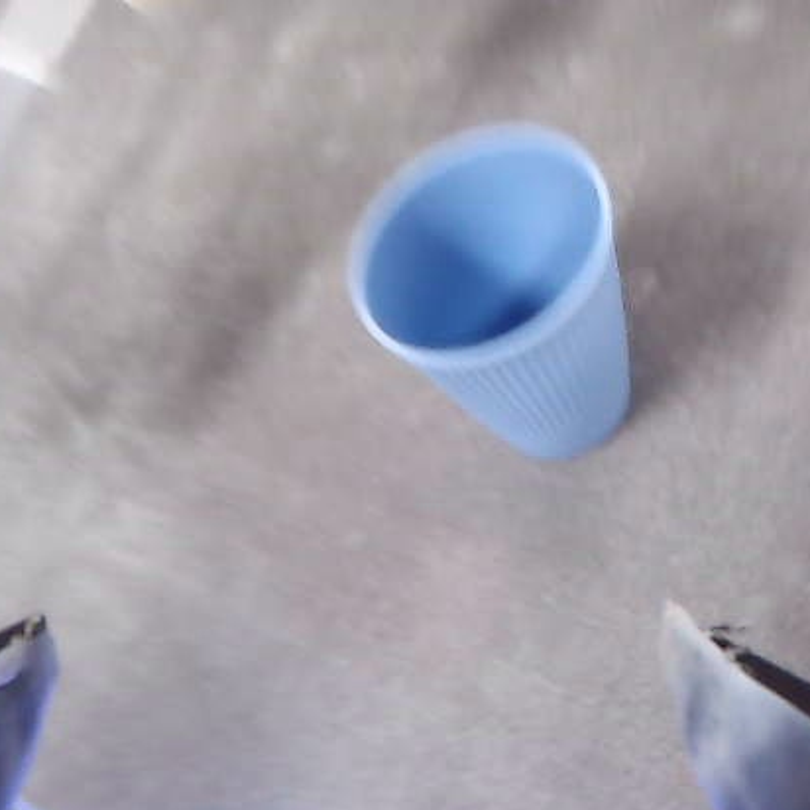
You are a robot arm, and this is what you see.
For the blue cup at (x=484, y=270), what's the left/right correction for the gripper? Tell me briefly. 1.7 in to the right, approximately.
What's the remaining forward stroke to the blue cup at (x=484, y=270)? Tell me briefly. Approximately 8.6 in.
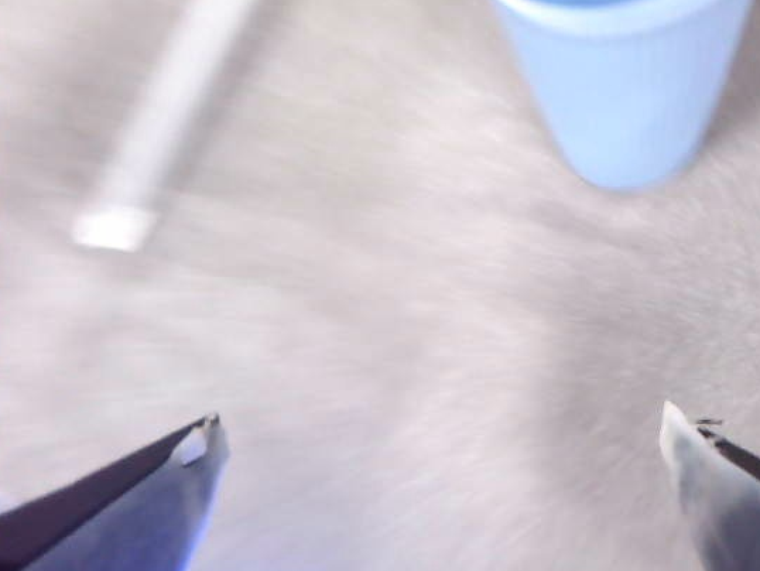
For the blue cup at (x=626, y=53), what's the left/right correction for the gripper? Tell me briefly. 1.8 in to the right, approximately.
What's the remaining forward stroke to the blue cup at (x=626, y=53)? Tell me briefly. Approximately 2.5 in.
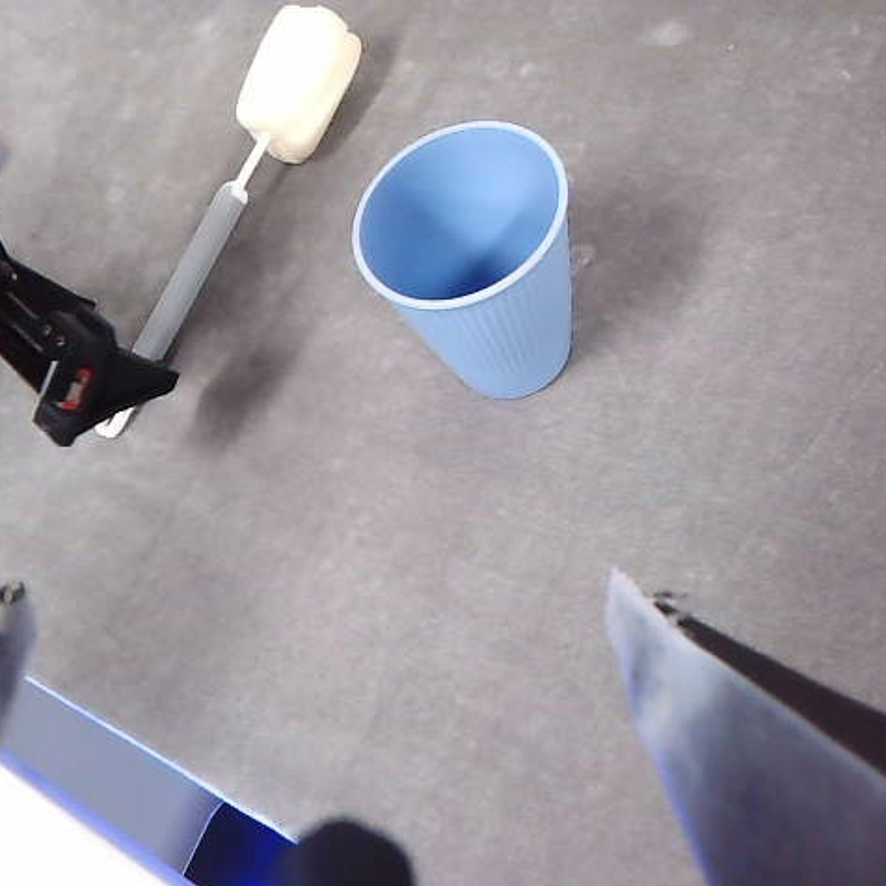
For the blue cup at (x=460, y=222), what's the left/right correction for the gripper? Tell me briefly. 2.3 in to the right, approximately.
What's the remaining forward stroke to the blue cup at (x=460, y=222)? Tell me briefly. Approximately 10.4 in.
